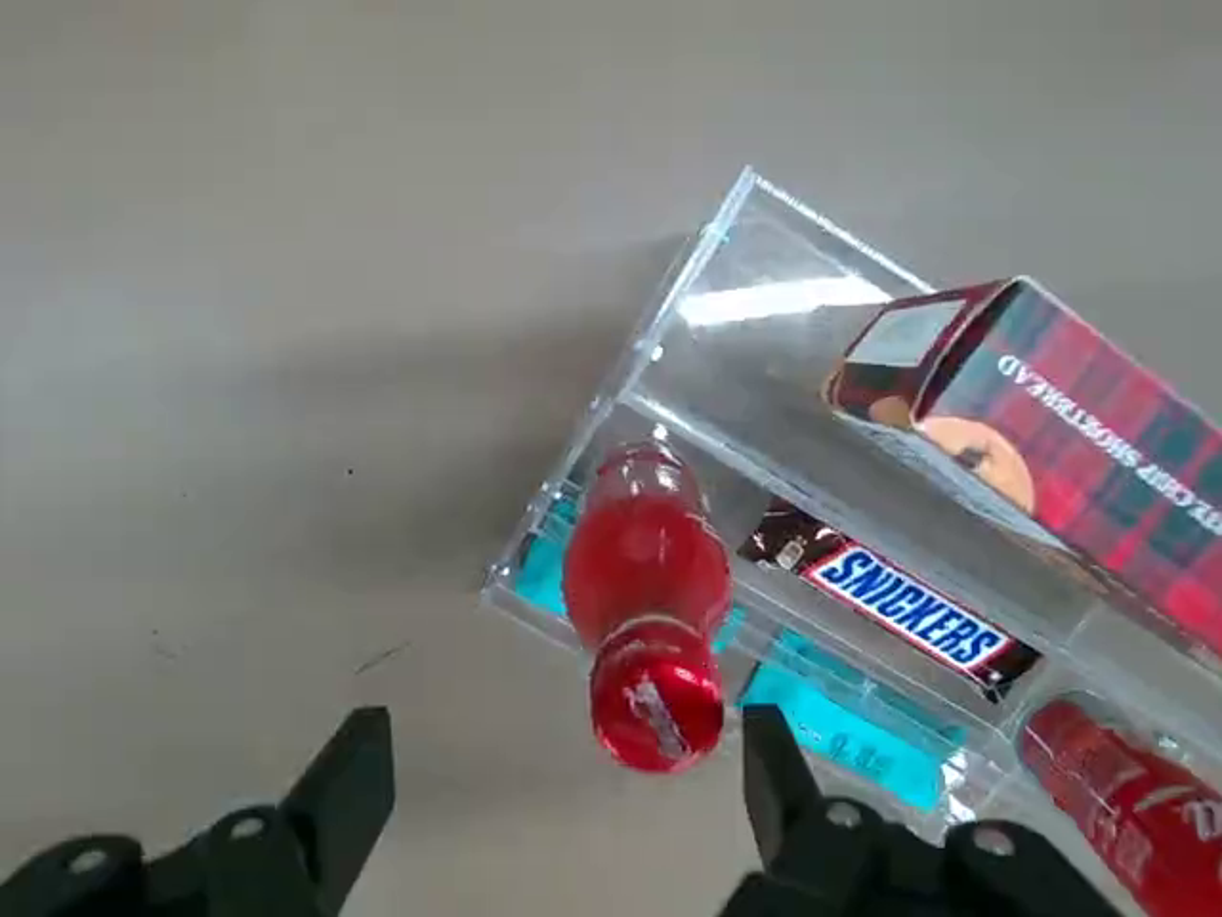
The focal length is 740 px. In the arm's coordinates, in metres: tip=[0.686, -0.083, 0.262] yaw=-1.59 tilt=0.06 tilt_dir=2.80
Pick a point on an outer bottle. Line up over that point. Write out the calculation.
Outer bottle: at (646, 554)
Spot straight below the gripper: (584, 645)
Gap right in the image ≈ 0.017 m
Gap up in the image ≈ 0.022 m
Image right, in the arm's axes = (cos(yaw), sin(yaw)) = (cos(-1.59), sin(-1.59)) = (-0.019, -1.000)
Image up, in the arm's axes = (-sin(yaw), cos(yaw)) = (1.000, -0.019)
Move = gap right × image right + gap up × image up = 0.017 × (-0.019, -1.000) + 0.022 × (1.000, -0.019) = (0.022, -0.017) m
Target = tip + move = (0.686, -0.083) + (0.022, -0.017) = (0.708, -0.100) m
Length of the move = √(0.022² + (-0.017)²) = 0.028 m
Lined up already (within 0.02 m)? 0.028 ≥ 0.02, so no
